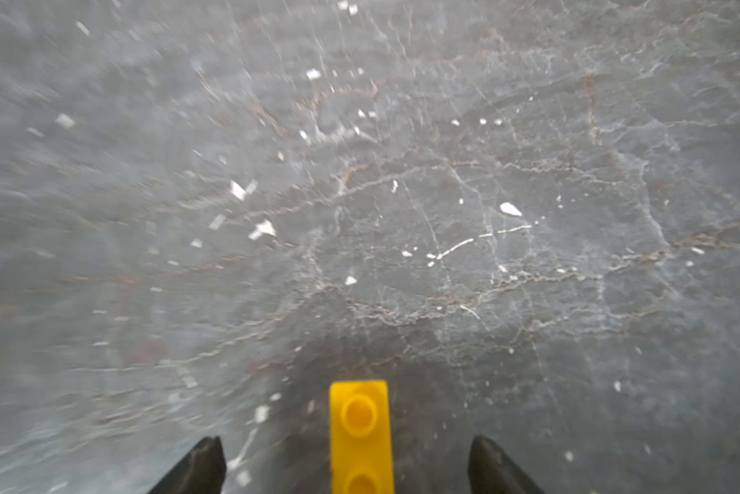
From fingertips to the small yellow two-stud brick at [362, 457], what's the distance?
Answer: It measures 0.013 meters.
